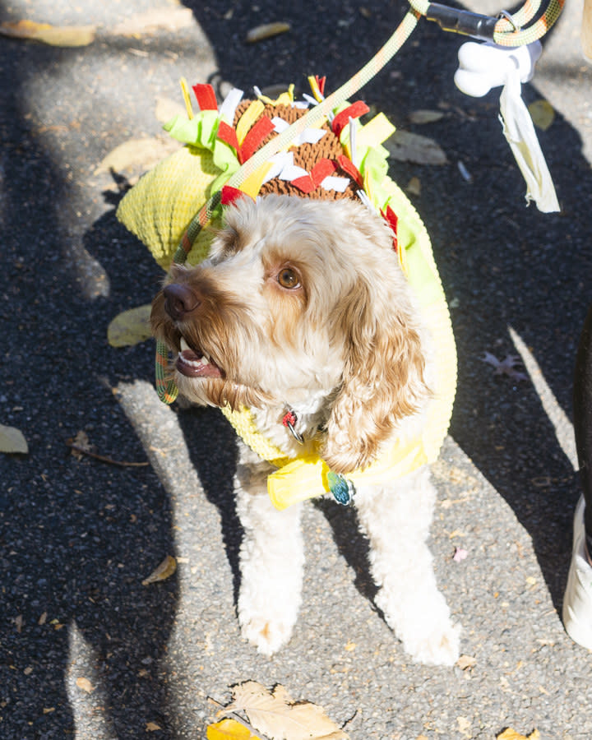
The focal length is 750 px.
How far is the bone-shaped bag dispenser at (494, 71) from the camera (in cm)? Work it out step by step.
Endpoints: (456, 70), (533, 71)
True size ≈ 23.1 cm
Size in pixels = √((533 − 456)² + (71 − 70)²) = 77 px
Depth = focal length × true size / size in pixels = 750 × 23.1 / 77 = 225.0 cm
